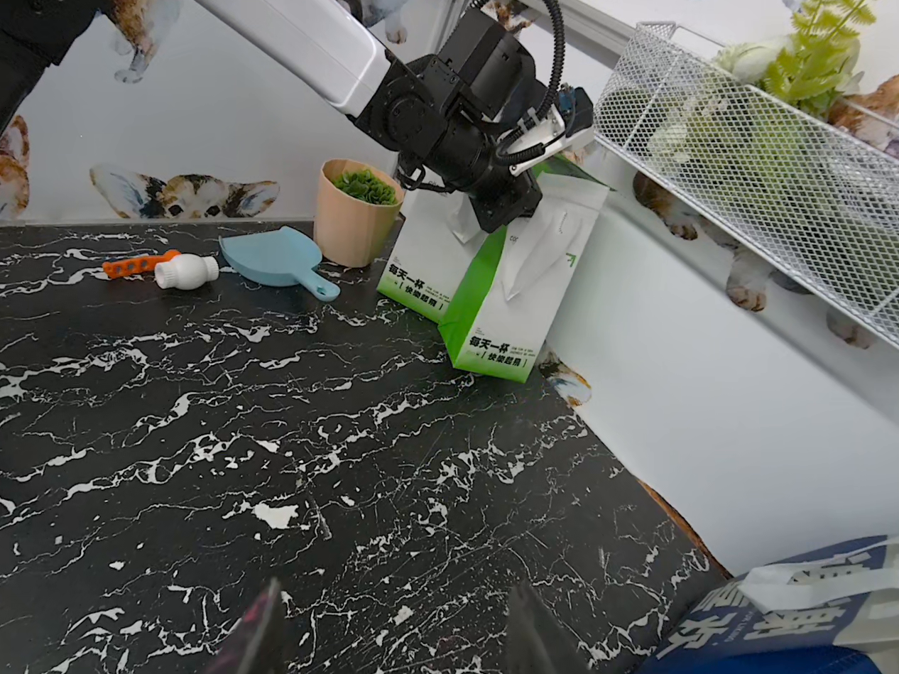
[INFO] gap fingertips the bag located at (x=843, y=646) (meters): 0.393
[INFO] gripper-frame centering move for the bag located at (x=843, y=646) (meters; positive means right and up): (0.293, -0.224)
